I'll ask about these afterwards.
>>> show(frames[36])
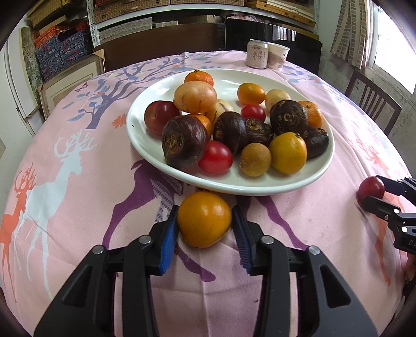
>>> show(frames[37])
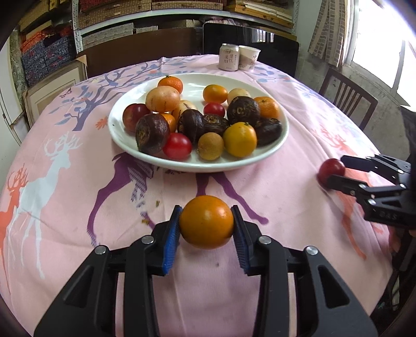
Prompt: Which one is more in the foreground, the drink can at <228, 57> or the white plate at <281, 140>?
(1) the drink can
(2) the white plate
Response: 2

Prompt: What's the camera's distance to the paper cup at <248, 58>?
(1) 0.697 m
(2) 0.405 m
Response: 2

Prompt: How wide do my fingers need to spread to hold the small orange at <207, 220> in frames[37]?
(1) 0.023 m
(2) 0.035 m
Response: 2

